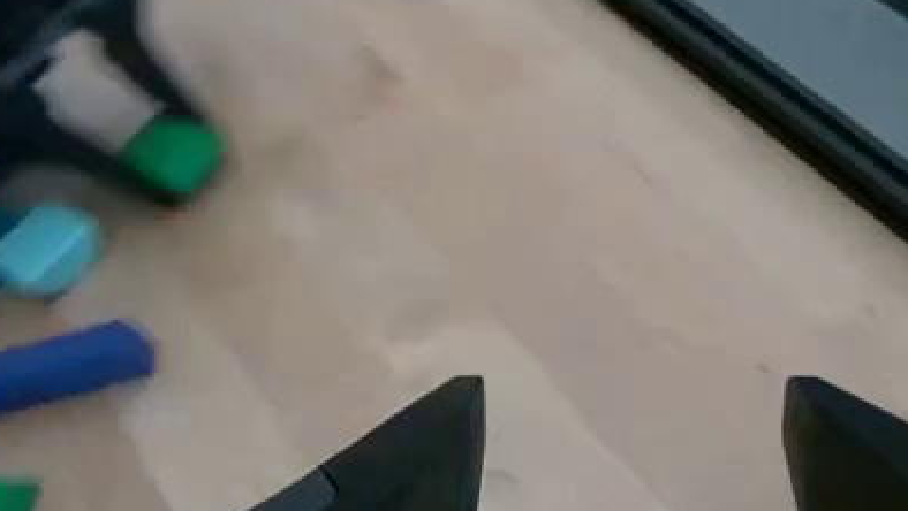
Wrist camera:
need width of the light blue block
~0.042 m
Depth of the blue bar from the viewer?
~0.281 m
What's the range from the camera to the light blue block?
~0.311 m
